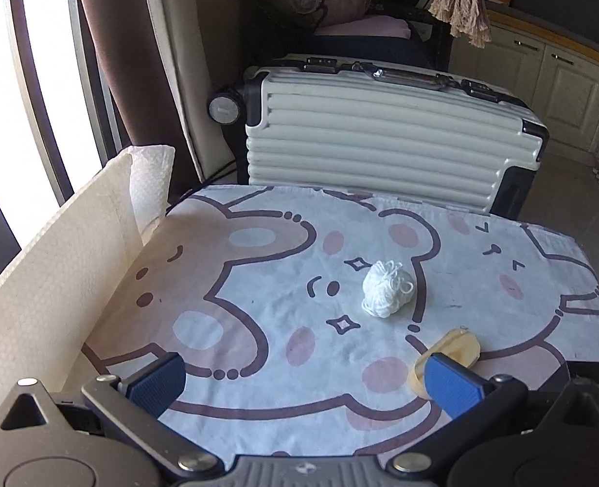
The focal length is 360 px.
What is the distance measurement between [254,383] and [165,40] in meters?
0.441

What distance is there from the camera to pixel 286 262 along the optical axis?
1.557ft

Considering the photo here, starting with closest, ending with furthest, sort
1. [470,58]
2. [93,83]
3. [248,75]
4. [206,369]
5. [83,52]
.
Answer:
[206,369] → [83,52] → [93,83] → [248,75] → [470,58]

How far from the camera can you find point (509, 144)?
480mm

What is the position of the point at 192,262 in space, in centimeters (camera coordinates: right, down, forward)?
(-14.5, 2.5, 47.8)

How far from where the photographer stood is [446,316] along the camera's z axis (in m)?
0.405

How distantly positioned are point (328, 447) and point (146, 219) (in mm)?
431

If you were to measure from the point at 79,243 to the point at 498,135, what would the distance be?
0.585m

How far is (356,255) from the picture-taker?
1.587 ft

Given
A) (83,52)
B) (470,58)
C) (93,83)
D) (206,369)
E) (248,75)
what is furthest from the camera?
(470,58)

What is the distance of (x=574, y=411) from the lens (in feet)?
0.227

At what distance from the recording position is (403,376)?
34.6 centimetres

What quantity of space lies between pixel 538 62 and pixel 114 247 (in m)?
1.452

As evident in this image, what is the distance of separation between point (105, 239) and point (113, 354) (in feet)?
0.458

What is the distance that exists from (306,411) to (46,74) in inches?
21.84

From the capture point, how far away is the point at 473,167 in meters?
0.521

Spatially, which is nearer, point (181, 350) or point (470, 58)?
point (181, 350)

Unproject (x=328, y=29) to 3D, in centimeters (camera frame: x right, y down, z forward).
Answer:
(5.8, -44.3, 65.3)

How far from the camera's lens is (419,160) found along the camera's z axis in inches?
20.97

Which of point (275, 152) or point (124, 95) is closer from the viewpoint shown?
point (124, 95)

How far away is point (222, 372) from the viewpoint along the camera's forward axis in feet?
1.157

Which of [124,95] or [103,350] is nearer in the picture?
[103,350]

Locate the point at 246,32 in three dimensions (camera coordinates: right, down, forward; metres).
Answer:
(-0.118, -0.474, 0.709)
